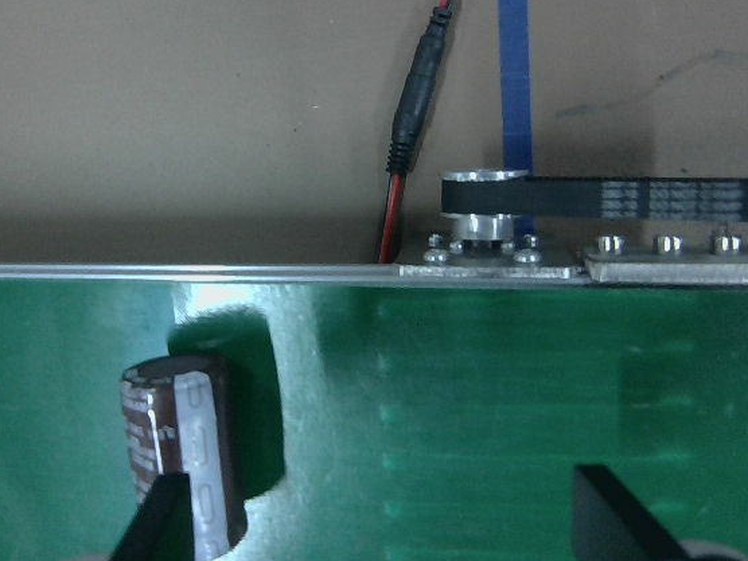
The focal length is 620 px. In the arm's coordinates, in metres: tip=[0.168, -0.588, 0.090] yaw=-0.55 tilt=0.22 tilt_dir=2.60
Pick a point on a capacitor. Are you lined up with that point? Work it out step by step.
Capacitor: at (180, 447)
Where the gripper would land: (389, 448)
Gap right in the image ≈ -0.059 m
Gap up in the image ≈ 0.001 m
Image right, in the arm's axes = (cos(yaw), sin(yaw)) = (cos(-0.55), sin(-0.55)) = (0.853, -0.523)
Image up, in the arm's axes = (-sin(yaw), cos(yaw)) = (0.523, 0.853)
Move = gap right × image right + gap up × image up = -0.059 × (0.853, -0.523) + 0.001 × (0.523, 0.853) = (-0.050, 0.032) m
New position = tip + move = (0.168, -0.588) + (-0.050, 0.032) = (0.118, -0.556) m
Distance to move = √((-0.050)² + 0.032²) = 0.059 m
Lined up (within 0.02 m)? 0.059 ≥ 0.02, so no
